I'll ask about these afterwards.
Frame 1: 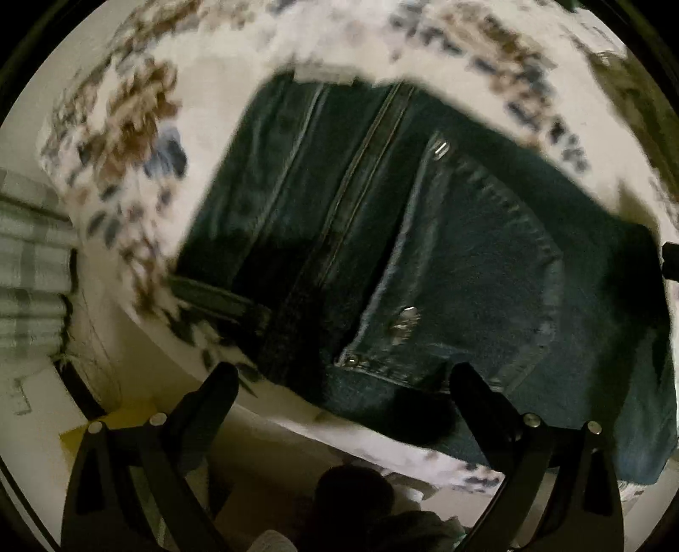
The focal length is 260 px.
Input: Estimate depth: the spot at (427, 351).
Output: 0.110 m
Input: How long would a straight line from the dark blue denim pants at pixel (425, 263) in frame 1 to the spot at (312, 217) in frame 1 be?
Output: 0.054 m
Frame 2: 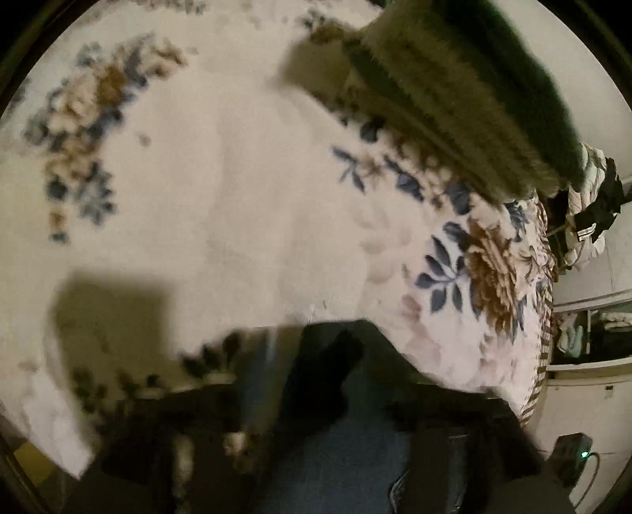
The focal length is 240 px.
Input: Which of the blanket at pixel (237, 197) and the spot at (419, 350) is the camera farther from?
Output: The spot at (419, 350)
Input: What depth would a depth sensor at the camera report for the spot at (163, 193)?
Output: 0.118 m
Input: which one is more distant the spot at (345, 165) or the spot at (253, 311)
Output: The spot at (345, 165)
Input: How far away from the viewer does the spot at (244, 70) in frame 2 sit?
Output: 0.152 m
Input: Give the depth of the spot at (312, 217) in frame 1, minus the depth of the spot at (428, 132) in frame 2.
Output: -0.089 m
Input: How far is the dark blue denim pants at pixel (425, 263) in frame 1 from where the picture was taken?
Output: 0.110 m
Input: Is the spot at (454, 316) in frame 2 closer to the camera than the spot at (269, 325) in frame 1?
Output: No
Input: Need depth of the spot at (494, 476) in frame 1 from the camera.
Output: 0.120 m
